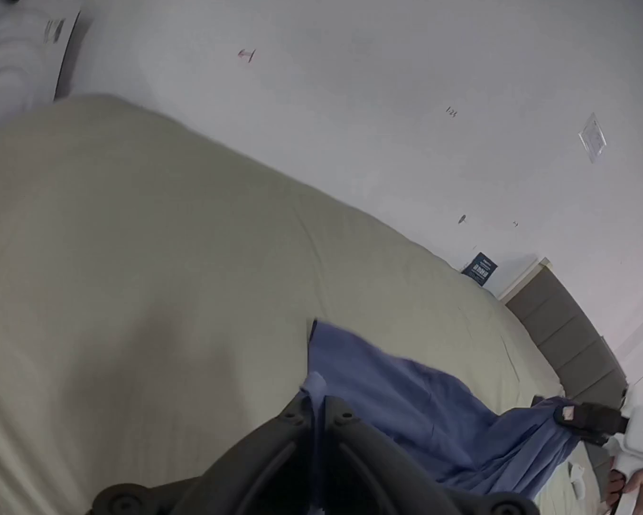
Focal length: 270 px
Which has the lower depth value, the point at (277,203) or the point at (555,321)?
the point at (277,203)

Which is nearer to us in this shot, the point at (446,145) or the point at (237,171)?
the point at (237,171)

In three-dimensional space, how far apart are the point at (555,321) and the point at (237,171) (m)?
about 1.404 m

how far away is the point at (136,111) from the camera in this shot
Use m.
about 0.589 m

